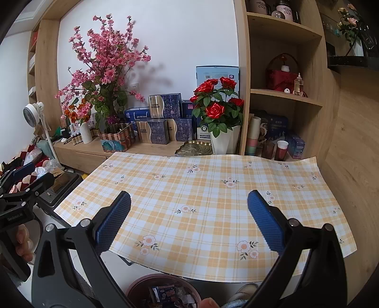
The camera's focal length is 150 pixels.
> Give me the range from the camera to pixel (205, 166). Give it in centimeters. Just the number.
69
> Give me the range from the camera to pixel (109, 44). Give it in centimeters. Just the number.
75
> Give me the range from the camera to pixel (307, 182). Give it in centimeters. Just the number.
50
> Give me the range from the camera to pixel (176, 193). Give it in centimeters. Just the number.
53
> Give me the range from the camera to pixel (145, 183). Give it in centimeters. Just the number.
58
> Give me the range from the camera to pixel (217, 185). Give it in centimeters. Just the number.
56
